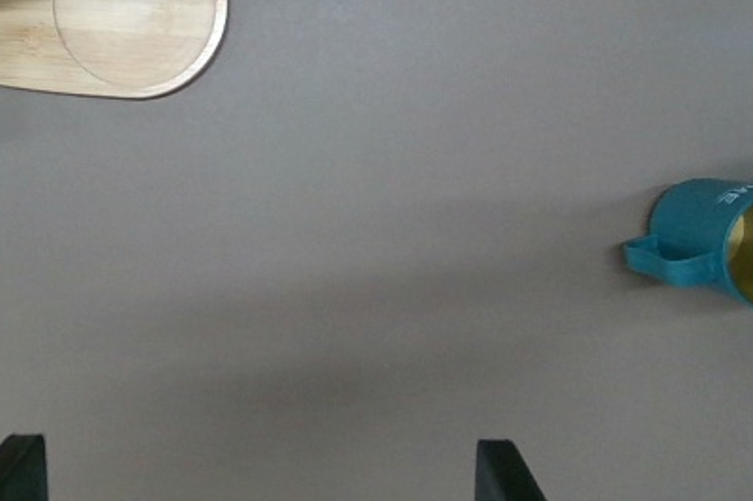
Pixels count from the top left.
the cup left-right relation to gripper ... right
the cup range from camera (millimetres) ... 457
